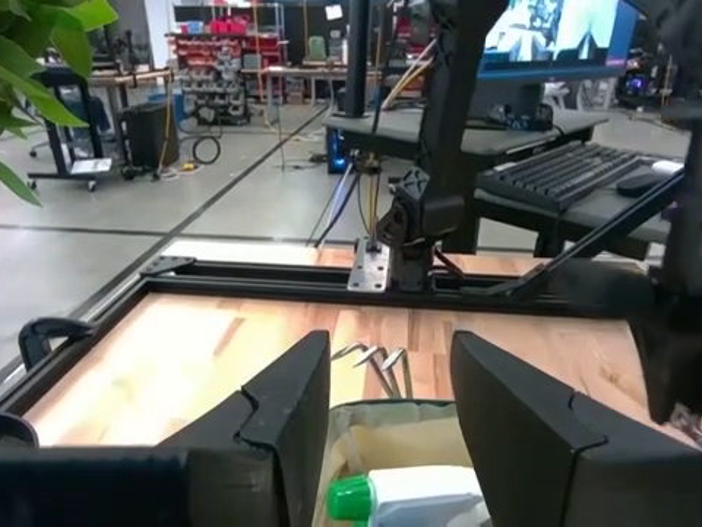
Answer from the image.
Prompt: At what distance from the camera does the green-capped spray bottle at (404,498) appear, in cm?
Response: 17.4 cm

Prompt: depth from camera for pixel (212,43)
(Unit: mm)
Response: 5255 mm

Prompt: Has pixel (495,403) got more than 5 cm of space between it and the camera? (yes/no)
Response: yes

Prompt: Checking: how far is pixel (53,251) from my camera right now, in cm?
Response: 289.1 cm

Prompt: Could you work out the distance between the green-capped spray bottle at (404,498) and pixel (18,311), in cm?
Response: 267.2 cm

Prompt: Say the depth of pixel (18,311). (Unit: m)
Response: 2.278 m

